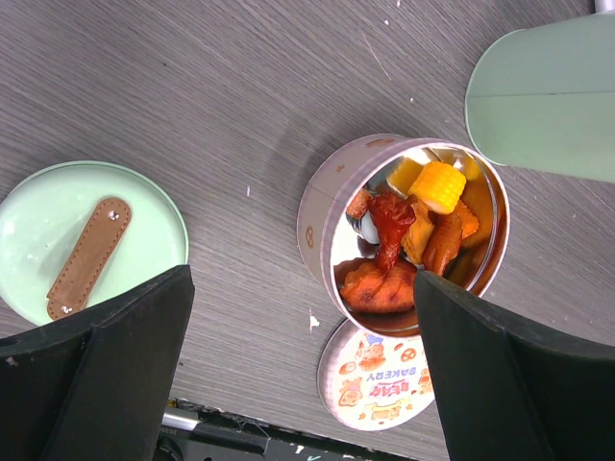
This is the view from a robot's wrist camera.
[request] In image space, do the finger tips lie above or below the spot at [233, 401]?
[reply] Above.
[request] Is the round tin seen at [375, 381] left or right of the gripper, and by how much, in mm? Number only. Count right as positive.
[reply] 61
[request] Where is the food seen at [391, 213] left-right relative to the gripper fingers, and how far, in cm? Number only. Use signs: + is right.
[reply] 5.7
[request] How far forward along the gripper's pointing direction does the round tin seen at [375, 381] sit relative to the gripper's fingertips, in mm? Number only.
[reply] 26
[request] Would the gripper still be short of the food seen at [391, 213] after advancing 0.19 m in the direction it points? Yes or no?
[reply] No.
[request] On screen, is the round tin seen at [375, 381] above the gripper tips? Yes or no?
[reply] No.
